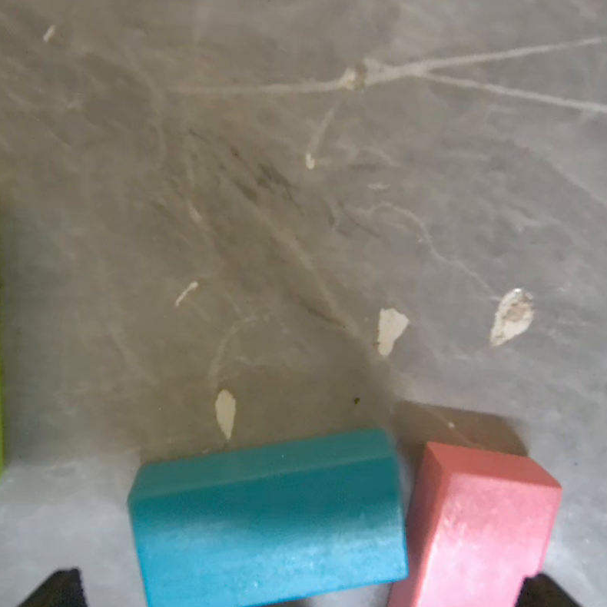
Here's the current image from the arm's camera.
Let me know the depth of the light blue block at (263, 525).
11.4 cm
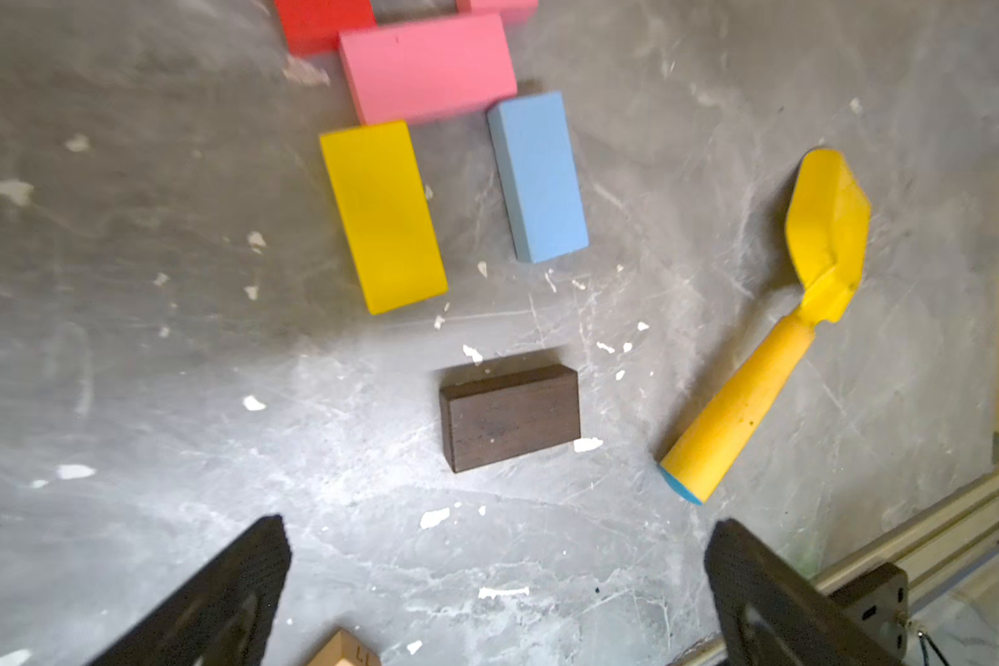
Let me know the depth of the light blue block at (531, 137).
17.3 cm
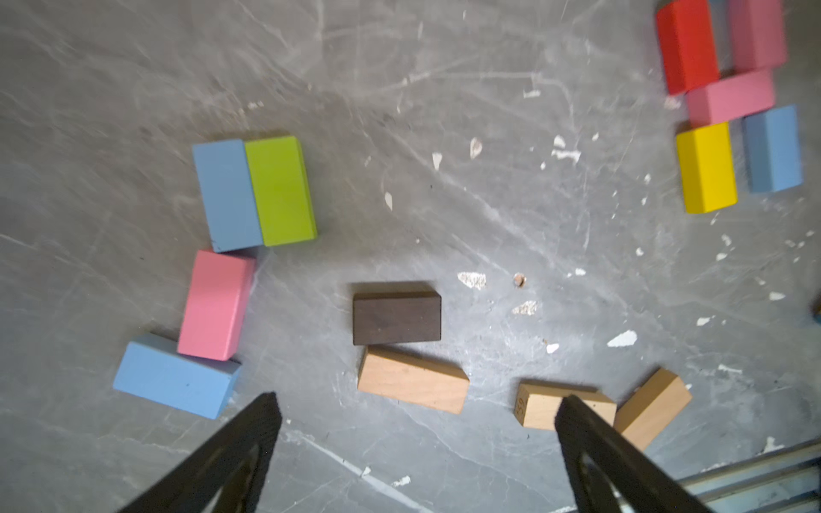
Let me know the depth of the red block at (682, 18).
21.1 cm
